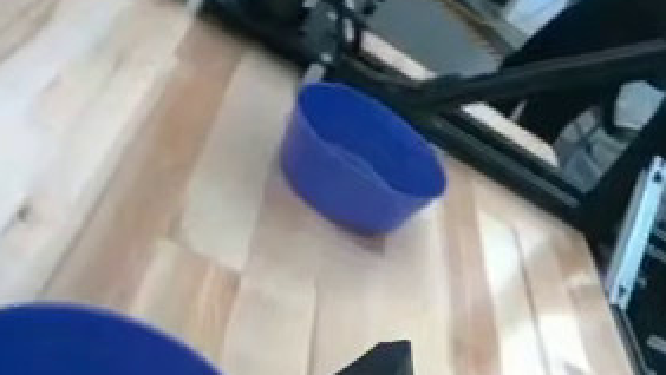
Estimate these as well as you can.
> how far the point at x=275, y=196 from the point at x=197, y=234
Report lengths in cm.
8.4
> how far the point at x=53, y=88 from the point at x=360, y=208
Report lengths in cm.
19.1
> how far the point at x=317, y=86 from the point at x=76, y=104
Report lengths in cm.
16.1
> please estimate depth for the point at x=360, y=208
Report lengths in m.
0.515
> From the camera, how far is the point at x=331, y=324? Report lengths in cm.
43.7
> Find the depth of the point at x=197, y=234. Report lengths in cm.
44.2
